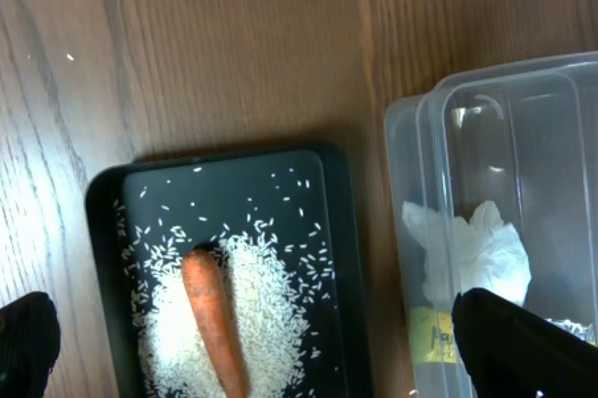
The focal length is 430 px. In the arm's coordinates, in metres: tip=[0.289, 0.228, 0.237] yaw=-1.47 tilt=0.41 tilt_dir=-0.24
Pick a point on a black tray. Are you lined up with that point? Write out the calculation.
Black tray: at (216, 183)
Going straight down, the gripper lands at: (207, 181)
Gap right in the picture ~ 0.007 m
Gap up in the picture ~ -0.002 m
Picture right, in the arm's axes = (cos(yaw), sin(yaw)) = (cos(-1.47), sin(-1.47)) = (0.101, -0.995)
Picture up, in the arm's axes = (-sin(yaw), cos(yaw)) = (0.995, 0.101)
Move = gap right * picture right + gap up * picture up = 0.007 * (0.101, -0.995) + (-0.002) * (0.995, 0.101) = (-0.001, -0.007) m
New position = tip + move = (0.289, 0.228) + (-0.001, -0.007) = (0.288, 0.221) m
Distance to move = sqrt((-0.001)**2 + (-0.007)**2) = 0.007 m
Lined up (within 0.02 m)? 0.007 < 0.02, so yes
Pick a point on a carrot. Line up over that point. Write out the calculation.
Carrot: at (201, 278)
Going straight down, the gripper lands at: (207, 181)
Gap right in the picture ~ -0.005 m
Gap up in the picture ~ -0.070 m
Picture right, in the arm's axes = (cos(yaw), sin(yaw)) = (cos(-1.47), sin(-1.47)) = (0.101, -0.995)
Picture up, in the arm's axes = (-sin(yaw), cos(yaw)) = (0.995, 0.101)
Move = gap right * picture right + gap up * picture up = -0.005 * (0.101, -0.995) + (-0.070) * (0.995, 0.101) = (-0.070, -0.002) m
New position = tip + move = (0.289, 0.228) + (-0.070, -0.002) = (0.219, 0.226) m
Distance to move = sqrt((-0.070)**2 + (-0.002)**2) = 0.070 m
Lined up before moving (within 0.02 m)? 0.070 >= 0.02, so no
